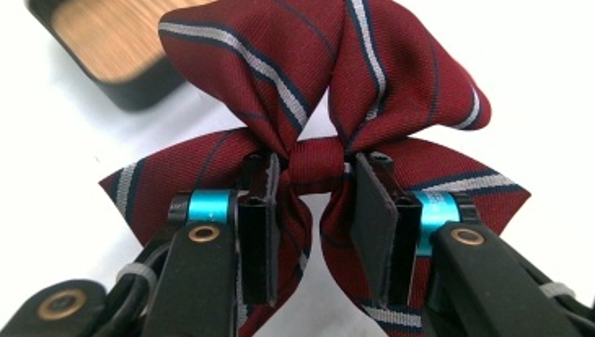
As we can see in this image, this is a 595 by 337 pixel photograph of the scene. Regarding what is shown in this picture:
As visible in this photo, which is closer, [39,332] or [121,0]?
[39,332]

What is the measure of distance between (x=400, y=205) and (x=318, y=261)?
97 mm

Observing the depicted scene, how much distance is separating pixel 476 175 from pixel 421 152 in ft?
0.05

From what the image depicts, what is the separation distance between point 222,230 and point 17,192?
162 millimetres

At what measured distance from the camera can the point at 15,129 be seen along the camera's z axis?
179 millimetres

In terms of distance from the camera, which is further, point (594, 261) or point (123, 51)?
point (123, 51)

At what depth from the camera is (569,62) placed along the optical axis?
198 mm

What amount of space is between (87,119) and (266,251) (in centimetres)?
15.9

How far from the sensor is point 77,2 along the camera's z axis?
19.6 centimetres

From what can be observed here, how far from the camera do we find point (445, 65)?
88 millimetres

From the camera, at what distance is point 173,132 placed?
0.18 meters

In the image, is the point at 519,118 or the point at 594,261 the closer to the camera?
the point at 594,261

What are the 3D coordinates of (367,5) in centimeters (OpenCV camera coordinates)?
(1.7, -4.0, 8.5)

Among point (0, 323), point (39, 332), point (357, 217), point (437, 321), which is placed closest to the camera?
point (39, 332)

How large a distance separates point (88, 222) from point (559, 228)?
21.9cm

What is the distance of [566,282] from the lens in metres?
0.16

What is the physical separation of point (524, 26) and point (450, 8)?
0.137 ft

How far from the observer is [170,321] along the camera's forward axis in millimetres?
46

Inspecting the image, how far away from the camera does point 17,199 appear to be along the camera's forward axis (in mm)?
166

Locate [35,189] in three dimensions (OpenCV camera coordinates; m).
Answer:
(-0.131, 0.011, 0.168)

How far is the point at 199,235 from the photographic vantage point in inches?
2.52

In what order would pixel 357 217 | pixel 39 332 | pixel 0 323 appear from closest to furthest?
pixel 39 332 → pixel 357 217 → pixel 0 323

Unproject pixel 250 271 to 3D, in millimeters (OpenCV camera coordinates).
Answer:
(-10, 21, 72)
